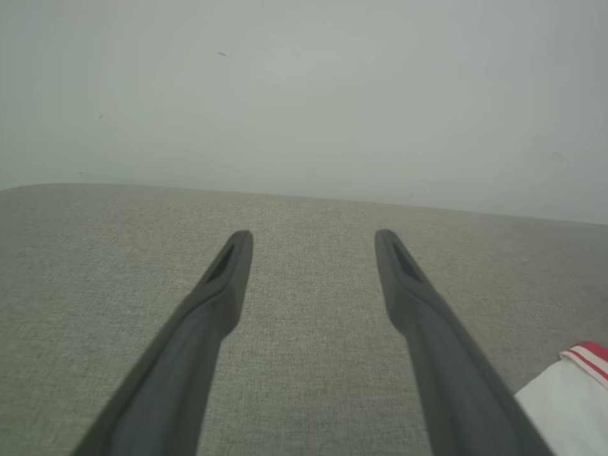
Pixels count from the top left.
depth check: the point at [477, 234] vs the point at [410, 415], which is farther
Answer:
The point at [477, 234]
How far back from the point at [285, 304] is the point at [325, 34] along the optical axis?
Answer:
8.5 in
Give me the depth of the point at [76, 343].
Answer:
8.4 in
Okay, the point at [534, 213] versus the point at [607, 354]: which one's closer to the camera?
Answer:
The point at [607, 354]
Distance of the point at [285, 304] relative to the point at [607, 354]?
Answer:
9.8 in
